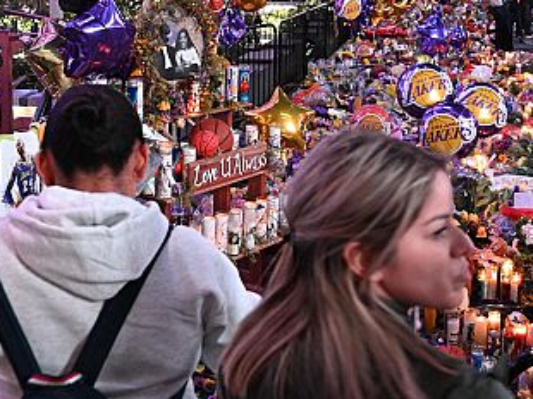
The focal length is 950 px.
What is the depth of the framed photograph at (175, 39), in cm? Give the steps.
Edges: (176, 7), (176, 80)
True span ≈ 38.2 cm
Apparent span = 80 − 7 = 73 px
Depth = focal length × true span / apparent span = 950 × 38.2 / 73 = 497.1 cm
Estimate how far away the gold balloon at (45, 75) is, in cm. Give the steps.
Edges: (32, 48), (63, 93)
True span ≈ 26.6 cm
Apparent span = √((63 − 32)² + (93 − 48)²) = 55 px
Depth = focal length × true span / apparent span = 950 × 26.6 / 55 = 459.5 cm
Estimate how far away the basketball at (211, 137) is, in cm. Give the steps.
Edges: (190, 138), (234, 138)
True span ≈ 22.7 cm
Apparent span = 234 − 190 = 44 px
Depth = focal length × true span / apparent span = 950 × 22.7 / 44 = 490.1 cm
